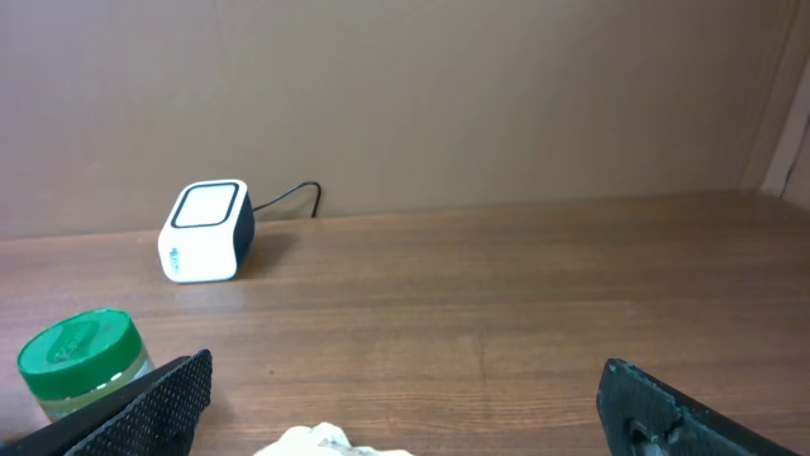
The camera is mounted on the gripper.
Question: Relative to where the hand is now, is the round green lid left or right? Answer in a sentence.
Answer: For the round green lid, it's left.

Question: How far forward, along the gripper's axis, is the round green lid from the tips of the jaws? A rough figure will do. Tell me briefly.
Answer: 13 cm forward.

